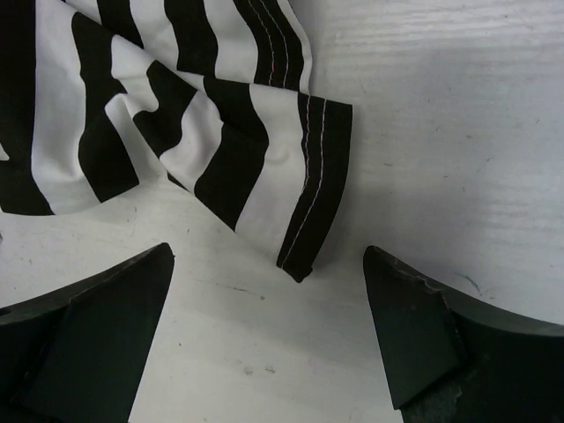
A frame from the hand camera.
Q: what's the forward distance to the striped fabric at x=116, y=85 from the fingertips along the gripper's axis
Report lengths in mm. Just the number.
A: 50
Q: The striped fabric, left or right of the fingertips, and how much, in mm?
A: 63 to the left
